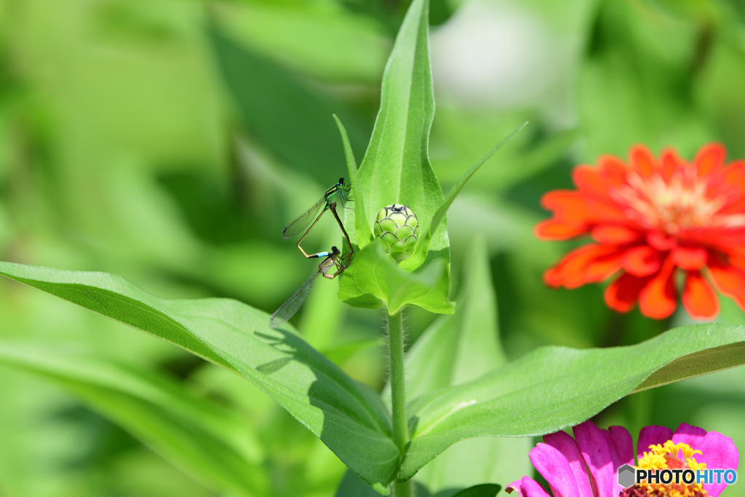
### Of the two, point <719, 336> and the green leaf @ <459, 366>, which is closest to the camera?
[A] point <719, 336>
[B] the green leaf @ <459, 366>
[A]

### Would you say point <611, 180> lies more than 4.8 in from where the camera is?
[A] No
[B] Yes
[B]

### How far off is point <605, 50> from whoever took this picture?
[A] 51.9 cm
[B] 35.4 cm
[B]

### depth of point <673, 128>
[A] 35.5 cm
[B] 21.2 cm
[A]

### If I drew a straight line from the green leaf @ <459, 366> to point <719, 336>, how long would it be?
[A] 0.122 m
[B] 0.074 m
[B]

